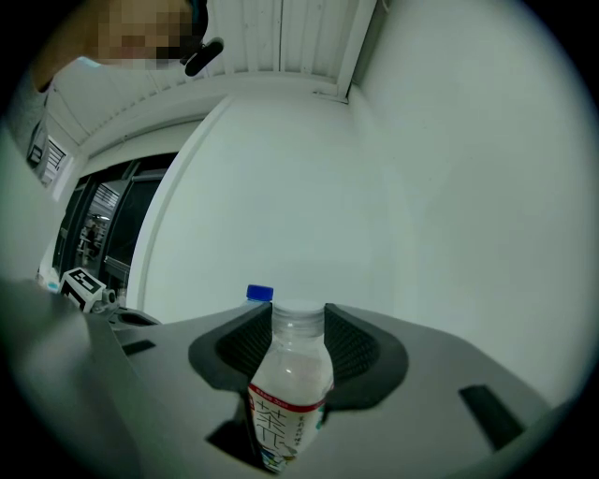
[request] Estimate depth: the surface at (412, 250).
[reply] 35.6 centimeters.
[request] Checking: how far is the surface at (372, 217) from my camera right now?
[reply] 52.6 centimeters.
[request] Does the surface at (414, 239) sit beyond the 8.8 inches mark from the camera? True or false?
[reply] True.
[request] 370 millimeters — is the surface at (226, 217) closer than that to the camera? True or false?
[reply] False.
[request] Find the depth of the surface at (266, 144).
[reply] 64.2 centimeters.
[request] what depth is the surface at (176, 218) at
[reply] 49.3 centimeters.
